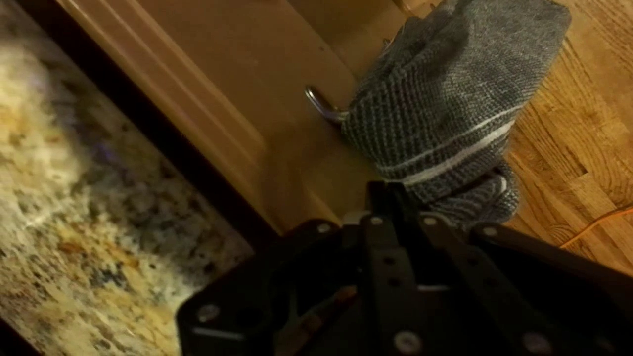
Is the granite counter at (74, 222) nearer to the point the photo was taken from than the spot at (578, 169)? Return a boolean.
true
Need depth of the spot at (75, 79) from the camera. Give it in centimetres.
~11.9 centimetres
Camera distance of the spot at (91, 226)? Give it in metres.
~0.116 metres
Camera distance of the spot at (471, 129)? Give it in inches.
~6.9 inches
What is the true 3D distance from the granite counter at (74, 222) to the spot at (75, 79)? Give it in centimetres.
~4.7 centimetres
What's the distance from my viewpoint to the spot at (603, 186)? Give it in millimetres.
~898 millimetres
